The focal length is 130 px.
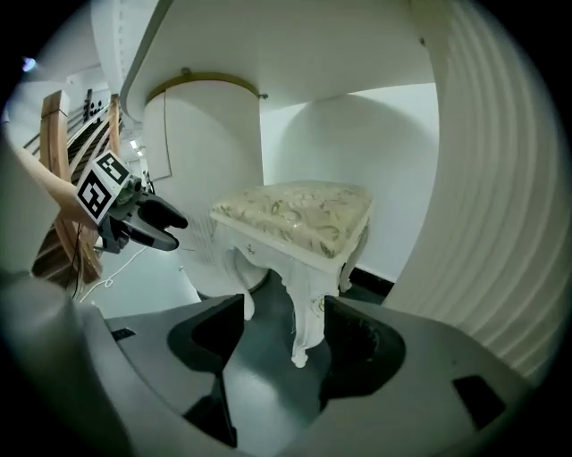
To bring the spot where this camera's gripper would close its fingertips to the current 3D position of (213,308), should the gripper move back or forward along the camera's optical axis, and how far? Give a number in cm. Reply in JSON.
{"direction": "back", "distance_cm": 4.5}

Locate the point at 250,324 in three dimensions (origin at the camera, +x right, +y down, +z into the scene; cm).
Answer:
(-12.0, 34.0, 40.1)

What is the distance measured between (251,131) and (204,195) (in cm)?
23.2

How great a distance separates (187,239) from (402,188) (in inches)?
26.38

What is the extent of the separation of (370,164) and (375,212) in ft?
0.533

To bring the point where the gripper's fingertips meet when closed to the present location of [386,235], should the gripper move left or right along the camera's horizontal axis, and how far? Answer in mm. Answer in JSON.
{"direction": "right", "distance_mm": 354}

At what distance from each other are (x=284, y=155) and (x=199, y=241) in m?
0.531

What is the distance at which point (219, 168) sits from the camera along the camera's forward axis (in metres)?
0.314

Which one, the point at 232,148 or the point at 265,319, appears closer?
the point at 232,148

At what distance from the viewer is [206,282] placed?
43.4 cm

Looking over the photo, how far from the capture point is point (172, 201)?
0.925ft

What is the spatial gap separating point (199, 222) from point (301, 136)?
20.39 inches

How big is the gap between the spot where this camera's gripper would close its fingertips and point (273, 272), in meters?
0.509

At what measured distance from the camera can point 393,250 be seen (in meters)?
0.390

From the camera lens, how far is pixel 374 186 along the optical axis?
0.389 metres

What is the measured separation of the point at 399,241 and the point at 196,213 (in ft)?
2.051

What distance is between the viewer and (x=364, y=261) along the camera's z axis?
18.98 inches

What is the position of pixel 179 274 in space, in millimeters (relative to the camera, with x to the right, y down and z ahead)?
(-546, 247, 570)

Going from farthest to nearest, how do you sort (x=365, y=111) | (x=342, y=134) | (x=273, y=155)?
(x=273, y=155)
(x=342, y=134)
(x=365, y=111)

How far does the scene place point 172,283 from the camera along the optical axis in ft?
1.697

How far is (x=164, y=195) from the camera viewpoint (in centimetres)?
26.7

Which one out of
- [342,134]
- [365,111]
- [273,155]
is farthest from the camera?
[273,155]

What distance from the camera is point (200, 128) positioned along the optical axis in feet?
0.814

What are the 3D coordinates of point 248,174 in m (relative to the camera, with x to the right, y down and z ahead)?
(-0.109, -0.157, 0.382)

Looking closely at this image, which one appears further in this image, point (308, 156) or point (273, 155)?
point (273, 155)

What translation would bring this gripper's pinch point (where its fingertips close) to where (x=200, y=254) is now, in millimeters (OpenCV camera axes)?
(-260, 36, 274)

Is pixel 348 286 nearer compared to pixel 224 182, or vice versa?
pixel 224 182
